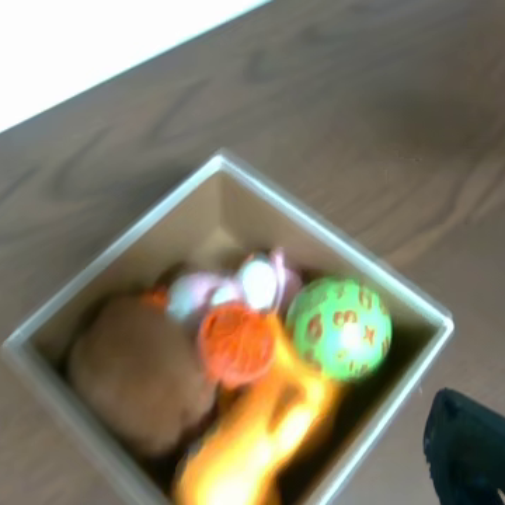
Q: Would sliding the orange ball @ 234,345 a little leftward in the image bring it nearer to the green ball @ 341,327?
A: No.
Q: Would pushing the green ball @ 341,327 to the right, as seen from the camera, move it toward the orange ball @ 234,345?
A: No.
